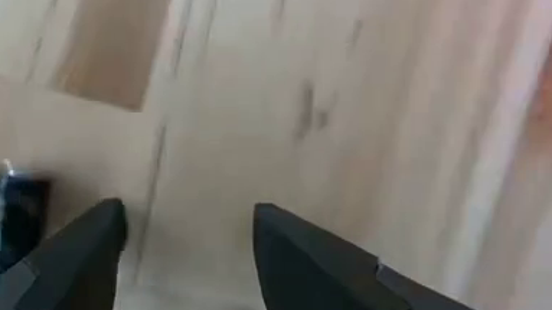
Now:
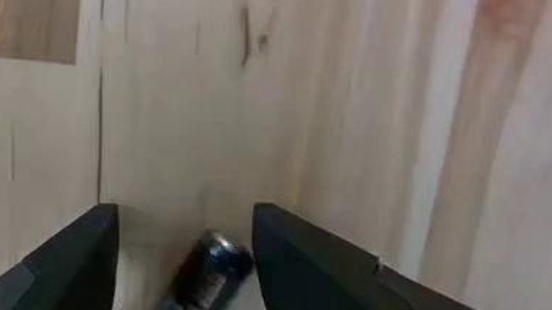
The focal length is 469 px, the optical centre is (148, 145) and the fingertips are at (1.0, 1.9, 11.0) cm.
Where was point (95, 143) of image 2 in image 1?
[149, 178]
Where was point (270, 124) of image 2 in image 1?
[322, 183]
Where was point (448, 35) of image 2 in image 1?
[497, 133]
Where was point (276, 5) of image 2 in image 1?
[338, 87]
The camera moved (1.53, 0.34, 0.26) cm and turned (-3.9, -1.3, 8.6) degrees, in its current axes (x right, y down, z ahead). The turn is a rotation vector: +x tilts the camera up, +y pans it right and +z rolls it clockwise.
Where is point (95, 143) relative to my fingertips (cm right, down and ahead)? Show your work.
Same point in image 1: (149, 178)
Lens distortion: small
With the camera's turn undone = (149, 178) rotated by (3.9, 1.3, -8.6) degrees = (162, 145)
Shift in x = 162 − 95 = 67 px
Pixels from centre = 162 − 148 = 14 px
Depth = (focal length × move right − pixels from centre × move ahead) ÷ shift = (469 × 1.53 − 14 × 0.26) ÷ 67 = (717.57 − 3.64) ÷ 67 = 713.93 ÷ 67 = 10.7 cm
Right of the camera = (x − centre x) × depth ÷ focal length = (95 − 148) × 10.7 ÷ 469 = -1.2 cm
Down from the camera = (y − centre y) × depth ÷ focal length = (143 − 145) × 10.7 ÷ 469 = 0.0 cm
From the fingertips = (right, down, depth) − fingertips = (-1.2, 0.0, 10.7) − (1.0, 1.9, 11.0) = (-2.2, -1.9, -0.3) cm
Would closing now pinch that exact spot? no
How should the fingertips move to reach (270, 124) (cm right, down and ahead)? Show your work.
Same point in image 1: (322, 183)
Lens distortion: small
With the camera's turn undone = (322, 183) rotated by (3.9, 1.3, -8.6) degrees = (335, 124)
Shift in x = 335 − 270 = 65 px
Pixels from centre = 335 − 148 = 187 px
Depth = (focal length × move right − pixels from centre × move ahead) ÷ shift = (469 × 1.53 − 187 × 0.26) ÷ 65 = (717.57 − 48.62) ÷ 65 = 668.95 ÷ 65 = 10.3 cm
Right of the camera = (x − centre x) × depth ÷ focal length = (270 − 148) × 10.3 ÷ 469 = 2.7 cm
Down from the camera = (y − centre y) × depth ÷ focal length = (124 − 145) × 10.3 ÷ 469 = -0.5 cm
From the fingertips = (right, down, depth) − fingertips = (2.7, -0.5, 10.3) − (1.0, 1.9, 11.0) = (1.7, -2.4, -0.7) cm
Would closing now pinch that exact spot? no
